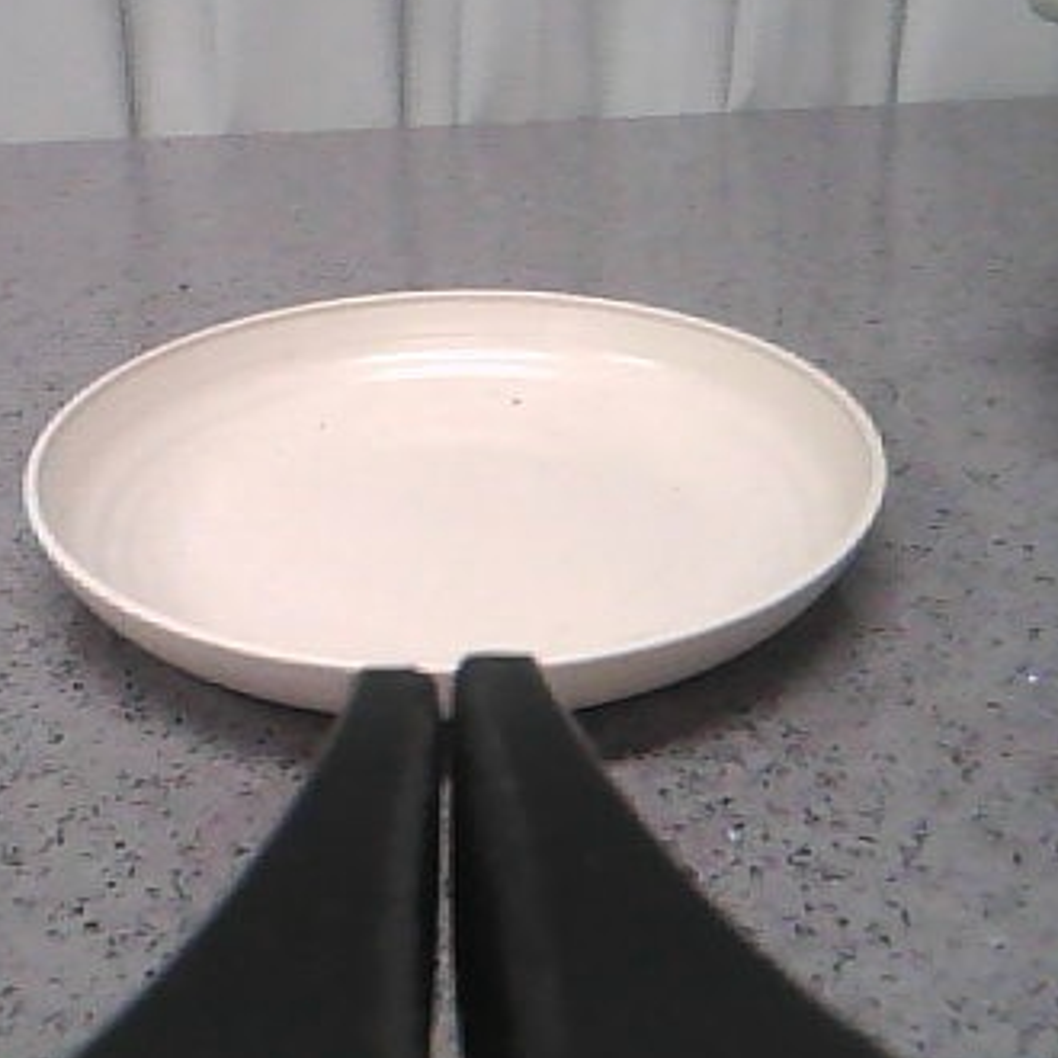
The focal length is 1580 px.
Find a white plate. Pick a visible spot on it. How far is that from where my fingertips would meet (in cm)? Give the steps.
Where the fingertips would meet: pixel (441, 768), depth ≈ 12.0 cm
White plate: pixel (315, 492), depth ≈ 39.3 cm
Ahead = object depth − fingertip depth = 39.3 − 12.0 = 27.3 cm
Right of the fingertips ≈ -3.1 cm
Down from the fingertips ≈ 0.0 cm
Total distance = √(ahead² + right² + down²) = √(27.3² + (-3.1)² + 0.0²) = 27.5 cm
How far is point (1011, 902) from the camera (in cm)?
26.6
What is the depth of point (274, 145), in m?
0.74
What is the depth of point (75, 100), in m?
0.75
